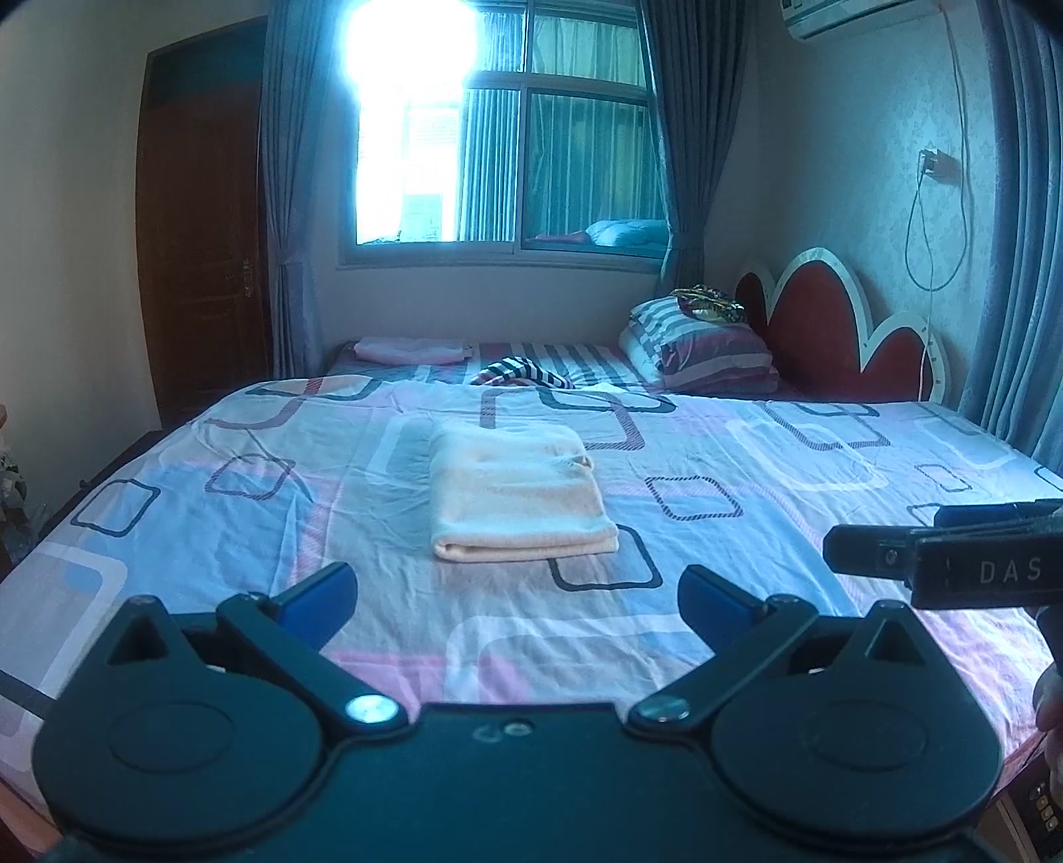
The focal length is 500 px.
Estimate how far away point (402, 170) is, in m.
2.211
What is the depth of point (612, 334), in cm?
247.1
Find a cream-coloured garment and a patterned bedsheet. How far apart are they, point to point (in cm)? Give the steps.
Cream-coloured garment: pixel (515, 495), depth ≈ 54.0 cm
Patterned bedsheet: pixel (763, 504), depth ≈ 59.7 cm
Difference across the image ≈ 32.9 cm
Depth difference = 59.7 − 54.0 = 5.7 cm
Straight-line distance = √(difference across the image² + depth difference²) = √(32.9² + 5.7²) = 33.4 cm
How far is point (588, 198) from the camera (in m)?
2.406
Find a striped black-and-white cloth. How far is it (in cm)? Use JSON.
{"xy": [524, 371], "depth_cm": 142.0}
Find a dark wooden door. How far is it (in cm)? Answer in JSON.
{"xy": [198, 232], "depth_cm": 199.6}
